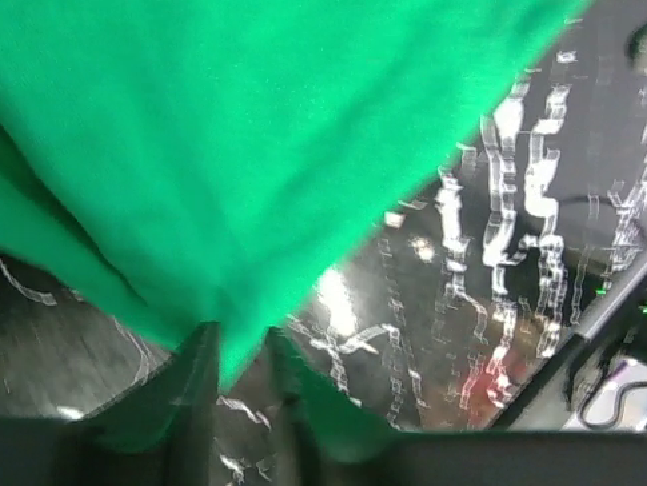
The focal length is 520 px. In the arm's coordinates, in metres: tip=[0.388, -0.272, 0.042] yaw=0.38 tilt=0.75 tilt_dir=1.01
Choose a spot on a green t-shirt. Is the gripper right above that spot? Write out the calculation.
Green t-shirt: pixel (175, 124)
Going straight down, the gripper lands at: (214, 315)
Error right in the picture ≈ -0.010 m
Error up in the picture ≈ 0.059 m
Picture right, in the arm's axes = (cos(yaw), sin(yaw)) = (cos(0.38), sin(0.38)) = (0.929, 0.371)
Picture up, in the arm's axes = (-sin(yaw), cos(yaw)) = (-0.371, 0.929)
Move = error right · picture right + error up · picture up = -0.010 · (0.929, 0.371) + 0.059 · (-0.371, 0.929) = (-0.031, 0.051) m
Goal = tip + move = (0.388, -0.272) + (-0.031, 0.051) = (0.357, -0.221) m
Distance to move = √((-0.031)² + 0.051²) = 0.060 m
Lined up (within 0.02 m)? 0.060 ≥ 0.02, so no
